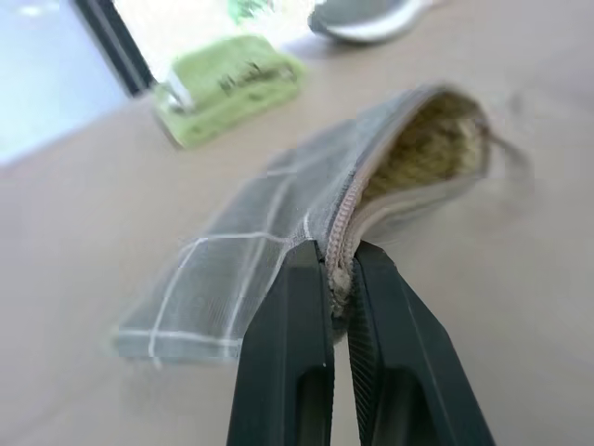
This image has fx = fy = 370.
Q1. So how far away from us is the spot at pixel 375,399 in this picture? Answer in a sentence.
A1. Measured from the camera, the spot at pixel 375,399 is 6.2 cm away.

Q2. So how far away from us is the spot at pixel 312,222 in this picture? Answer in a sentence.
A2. Measured from the camera, the spot at pixel 312,222 is 9.3 cm away.

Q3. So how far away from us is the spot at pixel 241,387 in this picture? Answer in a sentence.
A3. Measured from the camera, the spot at pixel 241,387 is 5.9 cm away.

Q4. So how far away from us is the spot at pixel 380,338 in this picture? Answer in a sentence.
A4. Measured from the camera, the spot at pixel 380,338 is 6.3 cm away.

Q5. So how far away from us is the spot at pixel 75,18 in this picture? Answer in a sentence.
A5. Measured from the camera, the spot at pixel 75,18 is 81.6 cm away.

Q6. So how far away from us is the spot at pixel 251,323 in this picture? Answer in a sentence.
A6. Measured from the camera, the spot at pixel 251,323 is 6.8 cm away.

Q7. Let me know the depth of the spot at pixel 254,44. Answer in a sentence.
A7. The camera depth at the spot at pixel 254,44 is 42.0 cm.

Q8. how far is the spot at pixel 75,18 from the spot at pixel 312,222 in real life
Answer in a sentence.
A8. Between the spot at pixel 312,222 and the spot at pixel 75,18, the distance is 99.7 cm.

